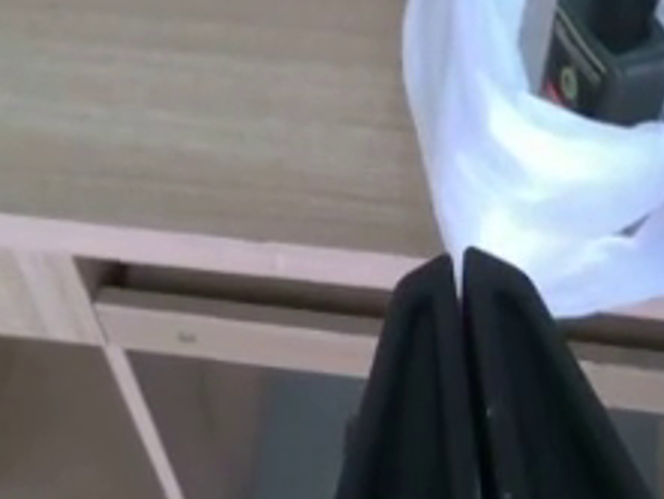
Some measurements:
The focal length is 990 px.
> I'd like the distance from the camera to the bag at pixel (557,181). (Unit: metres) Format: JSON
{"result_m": 0.371}
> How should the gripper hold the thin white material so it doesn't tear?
Pinch it gently and lift slowly
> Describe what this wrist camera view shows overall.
Two black gripper fingers point up from the bottom of the view toward a light wood-grain surface with a pale front edge. A thin white plastic-like bag lies at the upper right with a dark object partly visible by it. Below the edge there is a narrow gap, a pale wooden rail and open space.
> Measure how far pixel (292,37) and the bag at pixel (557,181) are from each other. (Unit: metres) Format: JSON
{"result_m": 0.232}
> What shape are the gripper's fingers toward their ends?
Tapered, narrowing toward the tips
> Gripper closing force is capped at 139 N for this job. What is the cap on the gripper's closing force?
139 N
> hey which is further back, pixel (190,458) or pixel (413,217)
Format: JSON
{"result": "pixel (190,458)"}
